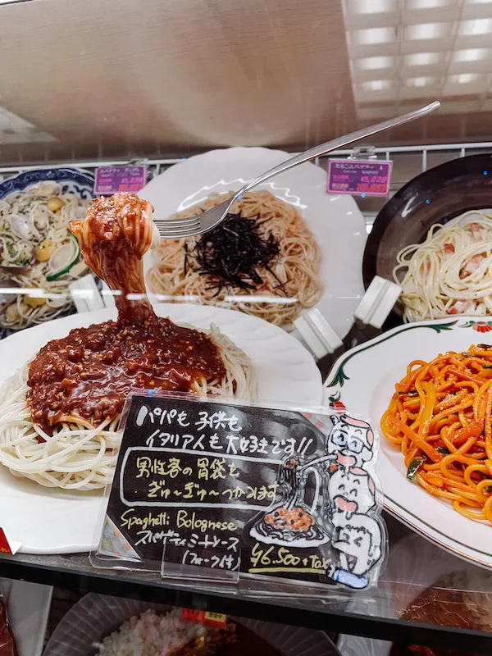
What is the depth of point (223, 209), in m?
0.482
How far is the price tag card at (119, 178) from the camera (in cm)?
61.5
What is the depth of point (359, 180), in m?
0.550
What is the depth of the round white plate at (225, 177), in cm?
57.4
